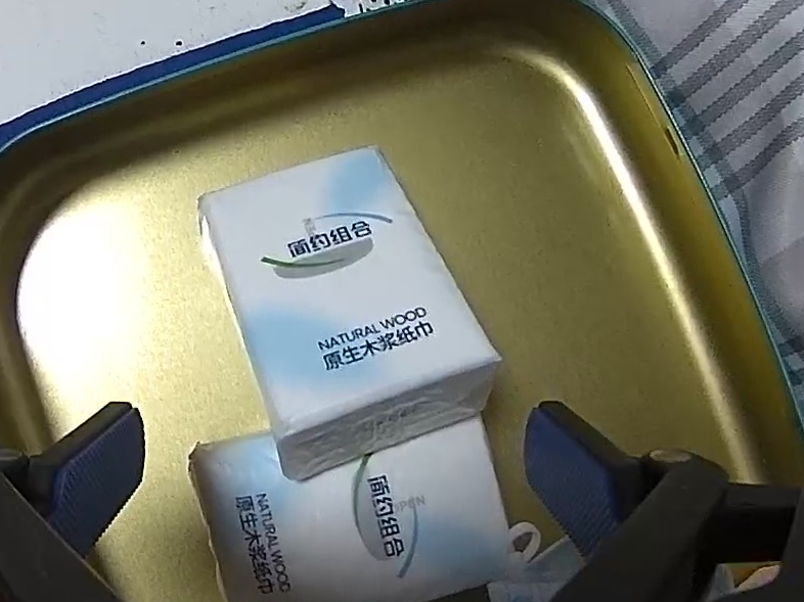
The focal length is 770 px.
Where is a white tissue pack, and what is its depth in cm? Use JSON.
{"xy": [368, 349], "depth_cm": 15.9}
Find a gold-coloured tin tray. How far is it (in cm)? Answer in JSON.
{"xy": [533, 145], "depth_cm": 22.5}
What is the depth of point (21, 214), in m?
0.202
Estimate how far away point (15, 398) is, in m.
0.190
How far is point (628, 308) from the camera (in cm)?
21.5
